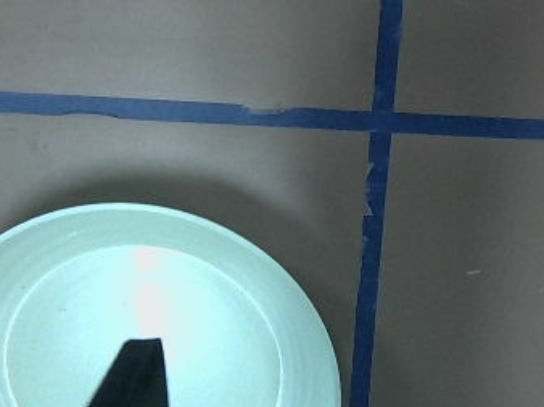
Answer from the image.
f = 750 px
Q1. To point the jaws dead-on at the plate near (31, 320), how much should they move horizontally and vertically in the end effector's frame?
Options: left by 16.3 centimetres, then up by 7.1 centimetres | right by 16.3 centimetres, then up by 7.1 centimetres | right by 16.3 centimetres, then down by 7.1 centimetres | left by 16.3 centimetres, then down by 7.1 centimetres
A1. left by 16.3 centimetres, then down by 7.1 centimetres

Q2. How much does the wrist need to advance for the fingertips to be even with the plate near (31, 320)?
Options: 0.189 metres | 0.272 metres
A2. 0.189 metres

